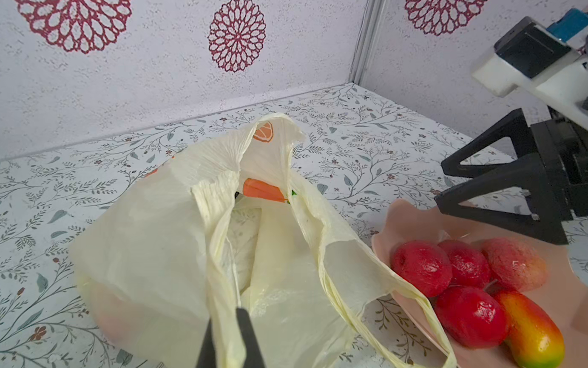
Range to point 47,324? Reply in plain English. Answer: Looks like 28.8 cm.
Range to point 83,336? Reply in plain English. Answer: Looks like 28.9 cm.
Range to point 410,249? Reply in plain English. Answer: Looks like 39.0 cm.
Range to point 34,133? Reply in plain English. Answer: Looks like 49.5 cm.
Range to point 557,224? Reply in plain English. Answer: Looks like 26.2 cm.
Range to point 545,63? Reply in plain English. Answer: Looks like 24.1 cm.
